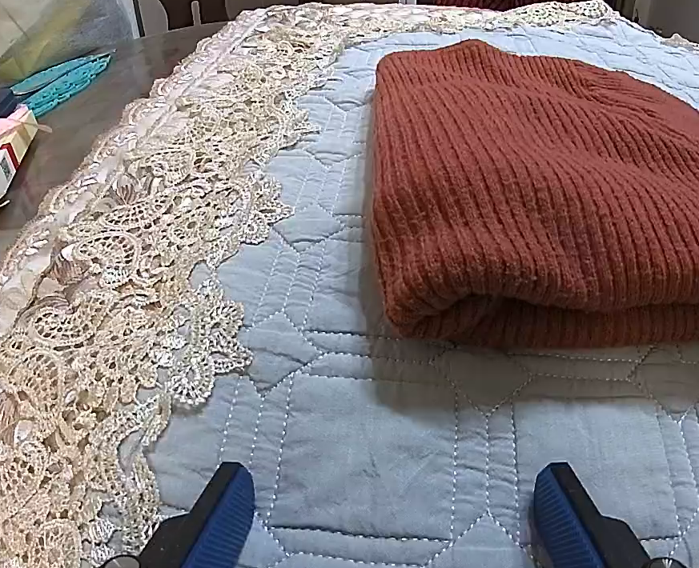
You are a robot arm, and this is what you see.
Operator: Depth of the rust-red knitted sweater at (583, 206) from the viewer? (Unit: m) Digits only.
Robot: 0.128
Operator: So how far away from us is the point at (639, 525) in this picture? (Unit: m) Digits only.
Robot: 0.097
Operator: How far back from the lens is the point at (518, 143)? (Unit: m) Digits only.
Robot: 0.151
